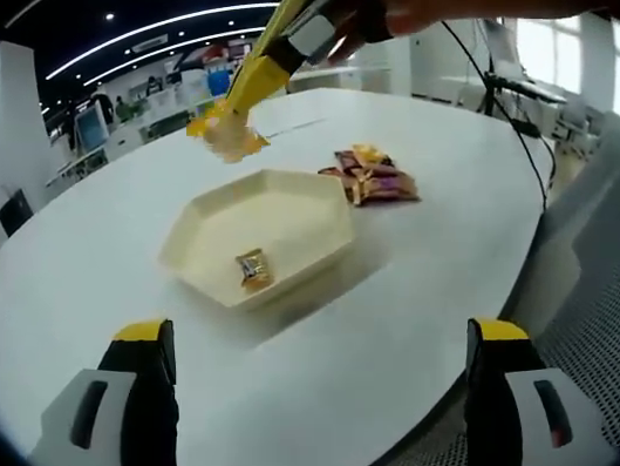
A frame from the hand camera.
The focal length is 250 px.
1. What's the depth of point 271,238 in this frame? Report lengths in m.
0.27
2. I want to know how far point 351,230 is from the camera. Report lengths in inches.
9
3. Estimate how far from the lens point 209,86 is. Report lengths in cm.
207
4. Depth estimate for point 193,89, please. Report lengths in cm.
199
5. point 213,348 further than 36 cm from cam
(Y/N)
N
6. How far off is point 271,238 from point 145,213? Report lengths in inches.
11
